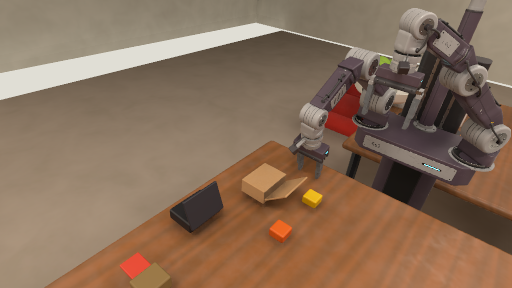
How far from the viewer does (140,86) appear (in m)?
3.617

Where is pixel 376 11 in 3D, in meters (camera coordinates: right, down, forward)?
(2.114, -2.324, 5.301)

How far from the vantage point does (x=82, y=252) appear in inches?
66.98

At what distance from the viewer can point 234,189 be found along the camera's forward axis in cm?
101.5

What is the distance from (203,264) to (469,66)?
884 millimetres

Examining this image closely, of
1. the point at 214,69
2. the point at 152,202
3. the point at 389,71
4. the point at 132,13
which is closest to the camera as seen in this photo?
the point at 389,71

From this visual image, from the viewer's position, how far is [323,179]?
1092mm

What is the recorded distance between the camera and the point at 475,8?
0.990 meters

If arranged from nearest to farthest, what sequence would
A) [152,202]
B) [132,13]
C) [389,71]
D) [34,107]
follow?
[389,71]
[152,202]
[34,107]
[132,13]

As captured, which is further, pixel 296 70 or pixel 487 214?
pixel 296 70

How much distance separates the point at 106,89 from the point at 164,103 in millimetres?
776

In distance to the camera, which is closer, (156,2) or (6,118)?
(6,118)

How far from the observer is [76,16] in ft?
13.336

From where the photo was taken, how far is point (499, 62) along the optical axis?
14.837 feet

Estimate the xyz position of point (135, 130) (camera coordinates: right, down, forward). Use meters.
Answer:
(-1.116, -0.125, 2.798)

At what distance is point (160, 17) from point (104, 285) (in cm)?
512.5

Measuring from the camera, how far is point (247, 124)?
119.36 inches

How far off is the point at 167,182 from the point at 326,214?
1.558 m

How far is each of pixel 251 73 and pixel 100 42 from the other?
228.9 cm

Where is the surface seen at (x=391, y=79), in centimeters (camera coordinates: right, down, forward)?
(36.5, -17.4, 81.4)

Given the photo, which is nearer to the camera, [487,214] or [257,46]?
[487,214]

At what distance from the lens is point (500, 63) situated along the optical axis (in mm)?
4520

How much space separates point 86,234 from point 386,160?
174.2 centimetres
